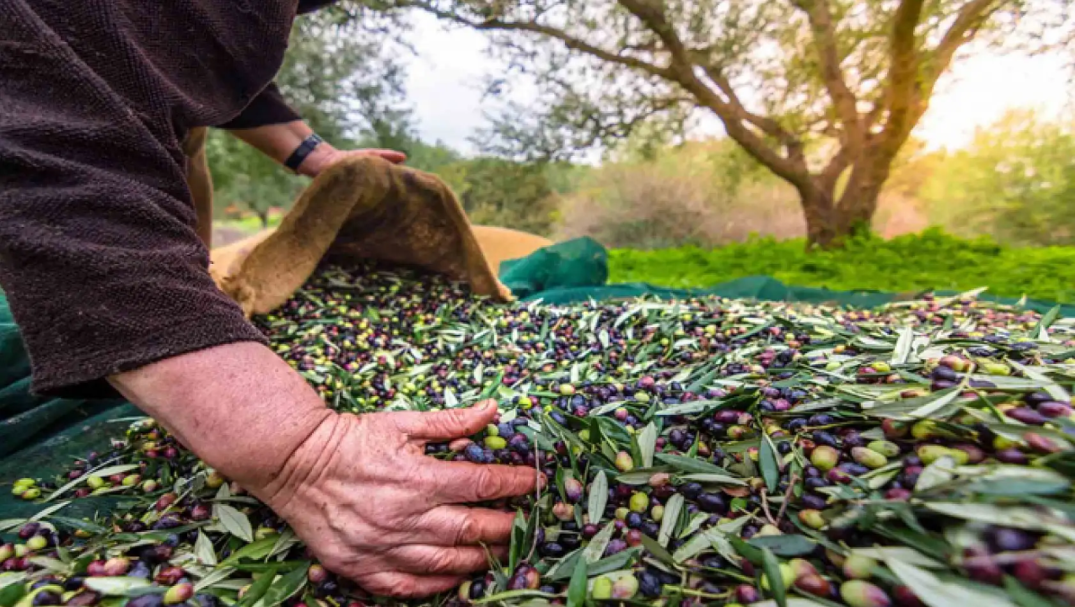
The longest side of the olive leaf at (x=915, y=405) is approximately 6 cm.
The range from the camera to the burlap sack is 89 cm.
